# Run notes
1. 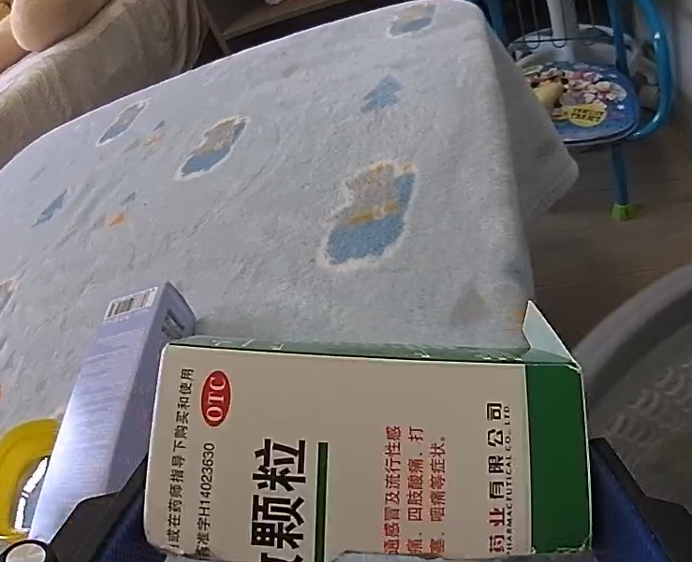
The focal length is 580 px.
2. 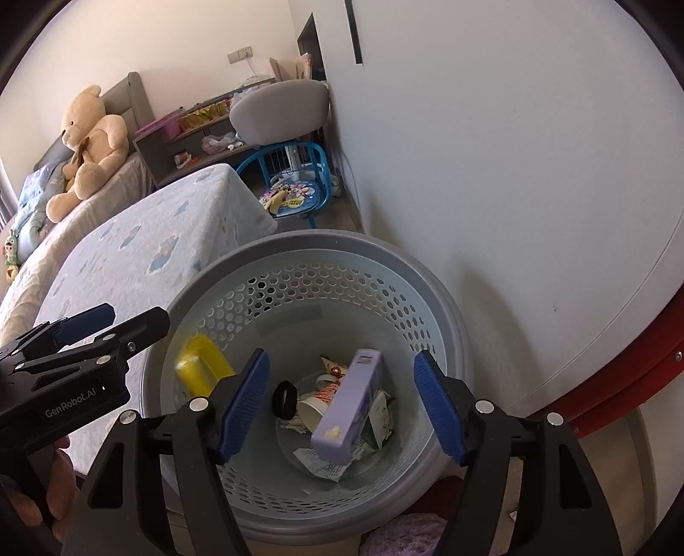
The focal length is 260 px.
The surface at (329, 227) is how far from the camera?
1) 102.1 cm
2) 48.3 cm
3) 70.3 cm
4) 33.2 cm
1
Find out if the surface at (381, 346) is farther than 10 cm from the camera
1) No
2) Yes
2
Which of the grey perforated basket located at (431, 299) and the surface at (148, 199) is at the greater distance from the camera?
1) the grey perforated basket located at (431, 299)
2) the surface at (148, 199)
2
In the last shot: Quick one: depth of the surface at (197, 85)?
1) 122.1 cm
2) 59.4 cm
1
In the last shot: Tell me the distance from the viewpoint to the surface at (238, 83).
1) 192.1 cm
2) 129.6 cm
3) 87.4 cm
2
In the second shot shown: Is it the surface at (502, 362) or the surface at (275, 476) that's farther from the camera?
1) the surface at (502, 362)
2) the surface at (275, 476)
2
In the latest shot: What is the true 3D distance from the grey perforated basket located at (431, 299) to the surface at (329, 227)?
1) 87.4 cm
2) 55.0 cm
1
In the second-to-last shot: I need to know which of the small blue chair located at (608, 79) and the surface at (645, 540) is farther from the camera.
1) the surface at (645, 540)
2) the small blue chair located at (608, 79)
2
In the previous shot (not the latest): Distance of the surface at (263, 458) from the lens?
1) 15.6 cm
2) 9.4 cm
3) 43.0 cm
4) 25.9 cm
2
